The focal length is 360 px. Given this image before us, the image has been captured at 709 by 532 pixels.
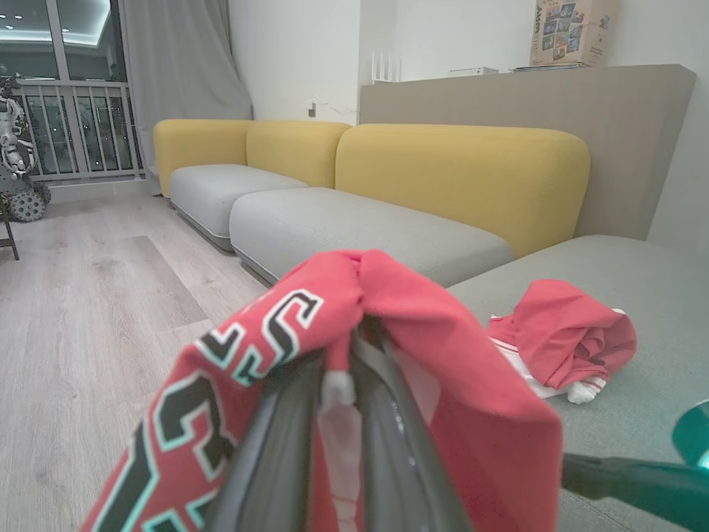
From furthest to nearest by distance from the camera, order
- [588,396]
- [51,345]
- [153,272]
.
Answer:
[153,272] → [51,345] → [588,396]

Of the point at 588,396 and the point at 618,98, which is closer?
the point at 588,396

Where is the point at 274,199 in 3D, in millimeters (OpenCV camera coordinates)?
(-341, -285, 1511)

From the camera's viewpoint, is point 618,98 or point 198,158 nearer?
point 618,98

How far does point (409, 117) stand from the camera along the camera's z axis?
1.831 meters

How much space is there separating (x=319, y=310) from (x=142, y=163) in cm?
377.7

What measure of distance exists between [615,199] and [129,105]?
11.861 ft

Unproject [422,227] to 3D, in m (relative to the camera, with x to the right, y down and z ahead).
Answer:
(0.217, -0.126, 1.162)

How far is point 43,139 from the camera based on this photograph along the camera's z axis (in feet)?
9.158

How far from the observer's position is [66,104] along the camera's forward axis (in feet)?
9.214

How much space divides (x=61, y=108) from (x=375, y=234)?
325.4 centimetres

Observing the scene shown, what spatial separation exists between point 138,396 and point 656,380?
1081mm

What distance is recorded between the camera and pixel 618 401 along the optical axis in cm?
45.3

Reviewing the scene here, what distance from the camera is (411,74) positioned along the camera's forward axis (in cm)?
210.3

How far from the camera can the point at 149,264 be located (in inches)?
67.73

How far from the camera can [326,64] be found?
229.3 centimetres

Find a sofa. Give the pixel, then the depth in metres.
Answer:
[459,176], 1.345 metres

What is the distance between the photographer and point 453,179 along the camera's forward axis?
53.90 inches
